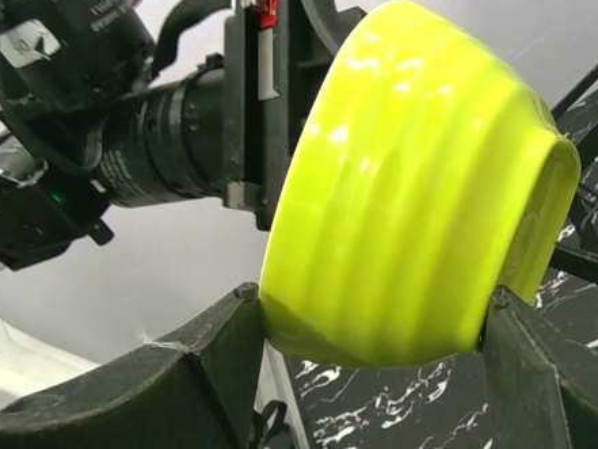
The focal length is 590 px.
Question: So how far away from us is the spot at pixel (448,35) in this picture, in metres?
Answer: 0.134 m

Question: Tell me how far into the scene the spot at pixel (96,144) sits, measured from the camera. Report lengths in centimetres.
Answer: 29.7 cm

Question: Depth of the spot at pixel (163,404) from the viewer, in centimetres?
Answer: 8.6 cm

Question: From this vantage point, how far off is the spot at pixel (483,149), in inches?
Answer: 4.8 in

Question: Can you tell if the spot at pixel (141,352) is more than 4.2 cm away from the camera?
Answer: Yep

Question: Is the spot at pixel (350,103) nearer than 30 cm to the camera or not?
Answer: Yep

